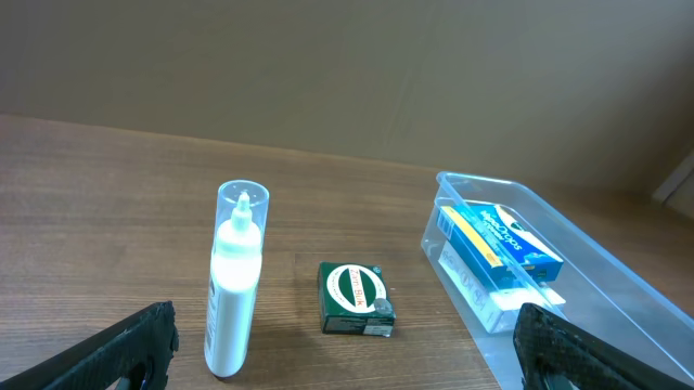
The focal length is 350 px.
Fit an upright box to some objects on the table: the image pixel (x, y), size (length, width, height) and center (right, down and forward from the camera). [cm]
- white plastic bottle: [242, 205]; [4.2, 2.8, 13.8]; [-7.5, 6.3, 23.2] cm
- green soap box: [354, 299]; [6.6, 5.7, 2.9]; [0.5, 9.7, 32.2] cm

